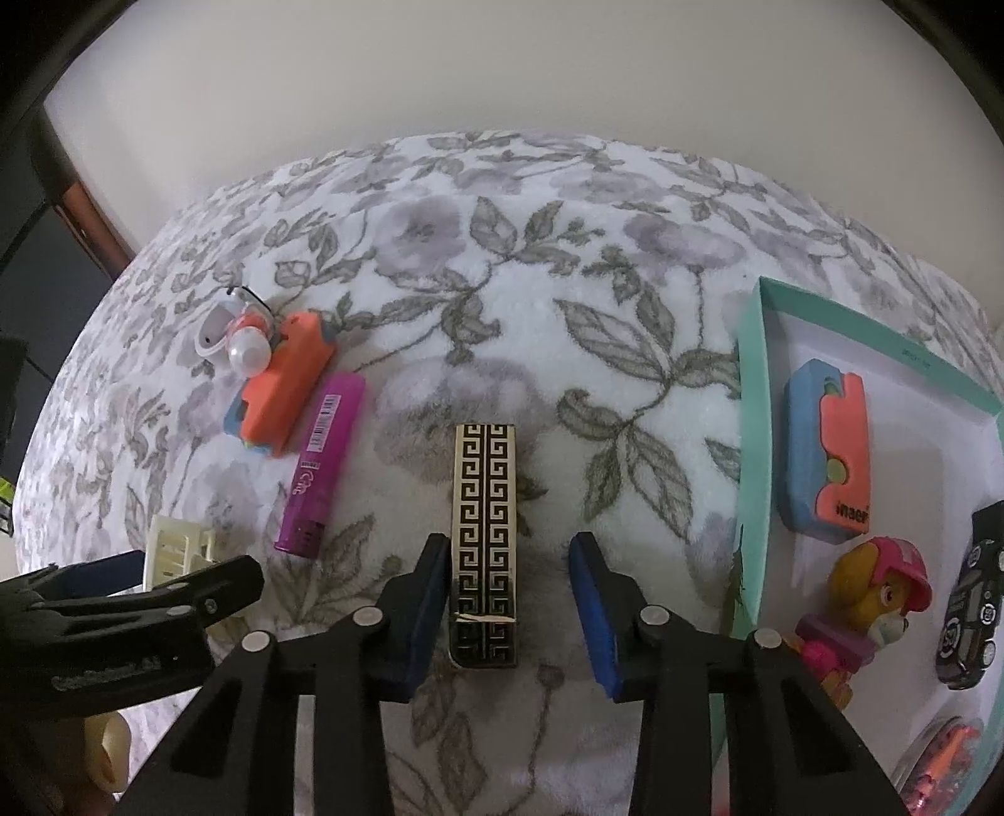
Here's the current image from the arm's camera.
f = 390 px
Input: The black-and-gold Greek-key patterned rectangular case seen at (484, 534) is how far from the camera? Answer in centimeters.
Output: 11.5 centimeters
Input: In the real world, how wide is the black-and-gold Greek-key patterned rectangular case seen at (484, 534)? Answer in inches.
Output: 0.8 inches
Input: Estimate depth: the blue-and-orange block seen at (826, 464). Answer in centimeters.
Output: 10.3 centimeters
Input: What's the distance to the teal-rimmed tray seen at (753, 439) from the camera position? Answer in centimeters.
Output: 11.6 centimeters
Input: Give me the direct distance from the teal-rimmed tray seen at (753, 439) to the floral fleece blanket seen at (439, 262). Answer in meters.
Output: 0.178 meters
